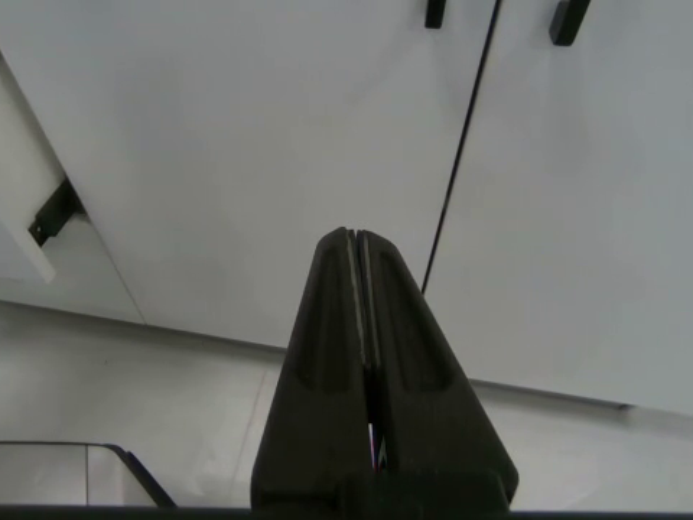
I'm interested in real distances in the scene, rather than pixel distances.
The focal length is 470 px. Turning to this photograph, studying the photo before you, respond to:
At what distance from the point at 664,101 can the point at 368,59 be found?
0.221 meters

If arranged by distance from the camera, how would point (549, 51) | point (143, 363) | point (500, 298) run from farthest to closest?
point (143, 363) > point (500, 298) > point (549, 51)

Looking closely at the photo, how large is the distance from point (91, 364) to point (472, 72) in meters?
0.741

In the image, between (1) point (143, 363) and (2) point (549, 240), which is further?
(1) point (143, 363)

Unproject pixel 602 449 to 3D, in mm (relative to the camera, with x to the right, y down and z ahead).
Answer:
(377, 281, 718)

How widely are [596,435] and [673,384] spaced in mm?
159

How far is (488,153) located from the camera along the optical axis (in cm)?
42.4

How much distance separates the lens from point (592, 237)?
18.67 inches

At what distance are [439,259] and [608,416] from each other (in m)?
0.442

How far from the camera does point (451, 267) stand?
0.543 metres

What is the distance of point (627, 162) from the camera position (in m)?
0.404

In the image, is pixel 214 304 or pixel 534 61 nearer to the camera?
pixel 534 61

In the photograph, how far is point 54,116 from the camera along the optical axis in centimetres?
43.1

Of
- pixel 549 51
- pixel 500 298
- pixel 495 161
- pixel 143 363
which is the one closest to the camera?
pixel 549 51

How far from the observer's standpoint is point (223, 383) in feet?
2.504

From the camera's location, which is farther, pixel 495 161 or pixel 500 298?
pixel 500 298

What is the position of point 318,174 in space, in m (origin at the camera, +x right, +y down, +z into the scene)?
(-0.028, -0.083, 0.457)

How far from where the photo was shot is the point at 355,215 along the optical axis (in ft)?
1.630

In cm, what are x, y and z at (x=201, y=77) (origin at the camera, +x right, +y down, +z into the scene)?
(-12.1, -15.2, 38.6)

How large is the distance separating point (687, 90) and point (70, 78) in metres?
0.491

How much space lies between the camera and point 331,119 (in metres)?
0.409

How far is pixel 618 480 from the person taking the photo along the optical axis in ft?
2.276

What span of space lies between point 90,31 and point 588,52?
0.378 metres
